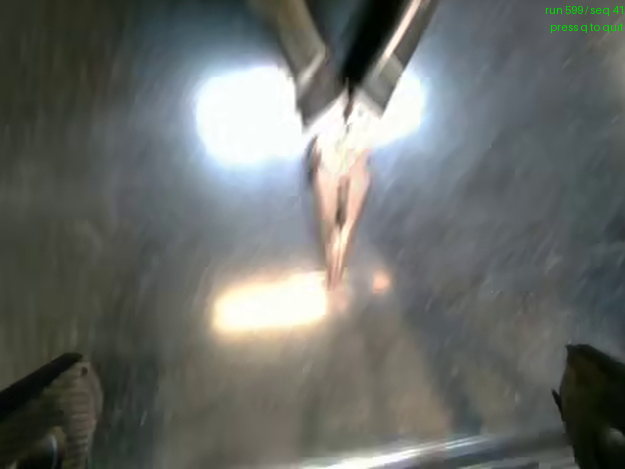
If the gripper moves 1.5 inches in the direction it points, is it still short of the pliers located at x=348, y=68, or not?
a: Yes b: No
a
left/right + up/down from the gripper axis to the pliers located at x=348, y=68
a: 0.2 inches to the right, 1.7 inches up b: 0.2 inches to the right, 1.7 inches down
a
